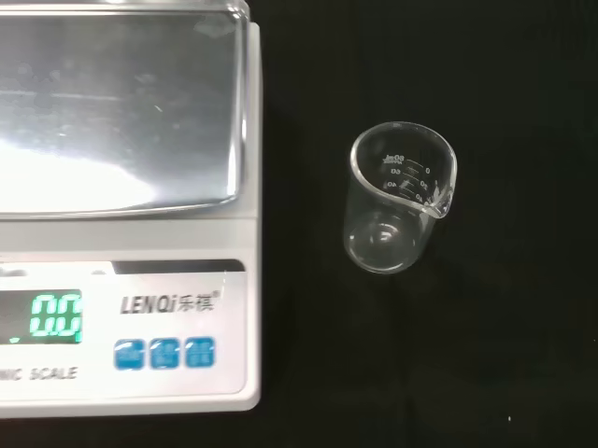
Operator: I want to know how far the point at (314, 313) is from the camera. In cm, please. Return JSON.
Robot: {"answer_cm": 31.7}
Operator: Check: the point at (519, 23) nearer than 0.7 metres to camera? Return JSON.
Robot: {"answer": true}
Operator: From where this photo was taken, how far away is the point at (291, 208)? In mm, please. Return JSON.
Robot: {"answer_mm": 355}
